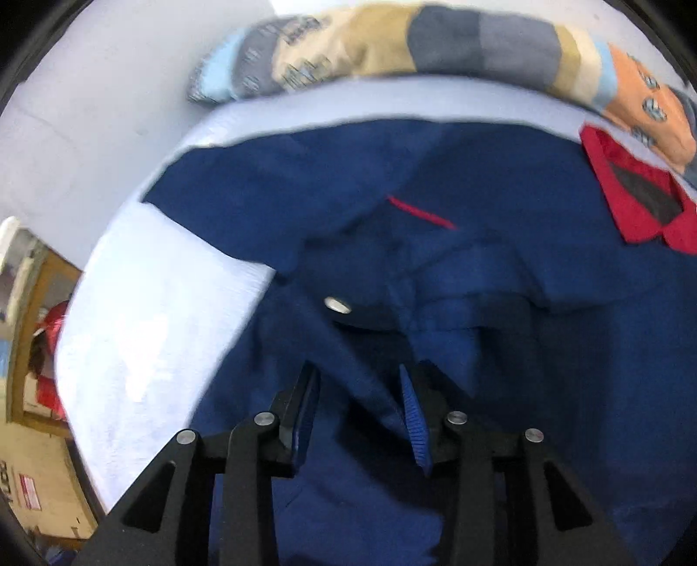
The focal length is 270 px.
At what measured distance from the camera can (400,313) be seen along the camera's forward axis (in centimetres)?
14.9

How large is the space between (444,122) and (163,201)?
1.327ft

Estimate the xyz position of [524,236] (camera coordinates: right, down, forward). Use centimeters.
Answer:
(11.4, -4.1, 14.9)

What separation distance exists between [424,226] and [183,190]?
0.337 metres

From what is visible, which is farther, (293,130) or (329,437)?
(293,130)

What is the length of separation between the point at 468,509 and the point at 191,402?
8.03 inches

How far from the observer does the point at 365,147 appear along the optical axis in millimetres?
230

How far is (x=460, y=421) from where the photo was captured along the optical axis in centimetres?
7.2

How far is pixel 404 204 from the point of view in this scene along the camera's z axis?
0.591ft

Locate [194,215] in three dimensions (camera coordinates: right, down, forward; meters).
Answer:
(-0.188, -0.098, 0.265)

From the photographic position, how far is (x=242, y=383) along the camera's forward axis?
0.509 feet

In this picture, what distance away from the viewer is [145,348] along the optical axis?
21.0 cm

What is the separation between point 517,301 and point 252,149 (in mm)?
353

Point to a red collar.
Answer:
(641,196)

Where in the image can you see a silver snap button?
(338, 305)

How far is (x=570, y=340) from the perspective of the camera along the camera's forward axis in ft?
0.375

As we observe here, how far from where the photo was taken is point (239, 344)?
169mm

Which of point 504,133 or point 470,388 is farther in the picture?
point 504,133

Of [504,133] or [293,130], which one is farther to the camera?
[293,130]
